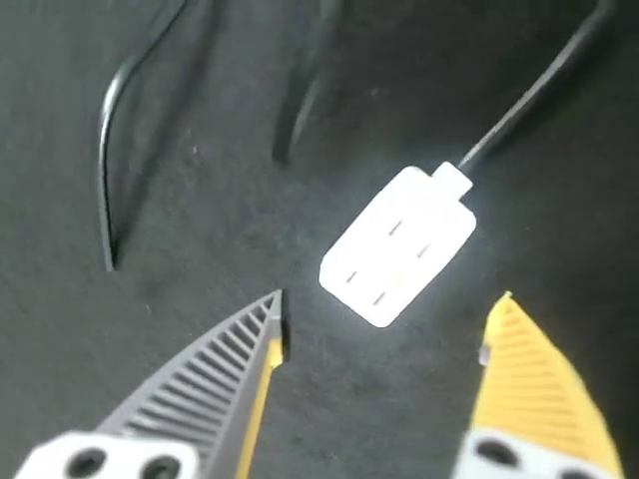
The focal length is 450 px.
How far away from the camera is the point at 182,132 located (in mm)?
166

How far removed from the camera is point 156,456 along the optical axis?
0.233 feet

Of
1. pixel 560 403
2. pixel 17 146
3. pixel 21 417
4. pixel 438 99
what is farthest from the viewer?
pixel 21 417

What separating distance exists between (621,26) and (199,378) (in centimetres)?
15.7

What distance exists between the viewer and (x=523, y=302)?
164 millimetres

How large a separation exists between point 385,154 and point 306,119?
30mm

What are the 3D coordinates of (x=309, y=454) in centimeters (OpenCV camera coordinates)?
(0.0, 9.5, 19.5)

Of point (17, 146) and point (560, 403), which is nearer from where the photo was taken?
point (560, 403)

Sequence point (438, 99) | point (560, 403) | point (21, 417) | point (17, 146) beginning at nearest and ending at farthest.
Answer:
point (560, 403) → point (438, 99) → point (17, 146) → point (21, 417)

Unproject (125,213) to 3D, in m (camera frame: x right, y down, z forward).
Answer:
(-0.072, -0.008, 0.178)

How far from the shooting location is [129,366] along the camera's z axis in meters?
0.20

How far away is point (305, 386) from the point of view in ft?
0.61

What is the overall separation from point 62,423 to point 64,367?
1.21 inches

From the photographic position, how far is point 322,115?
0.516ft

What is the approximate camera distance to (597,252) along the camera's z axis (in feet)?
0.51

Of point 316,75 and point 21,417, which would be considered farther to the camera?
point 21,417

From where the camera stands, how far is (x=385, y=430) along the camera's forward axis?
186 mm

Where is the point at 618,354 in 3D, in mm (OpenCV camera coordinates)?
(112, 44, 164)

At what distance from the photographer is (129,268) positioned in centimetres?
18.4

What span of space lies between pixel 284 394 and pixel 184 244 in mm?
74

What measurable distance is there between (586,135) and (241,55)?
117mm

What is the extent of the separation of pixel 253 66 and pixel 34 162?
0.10 m
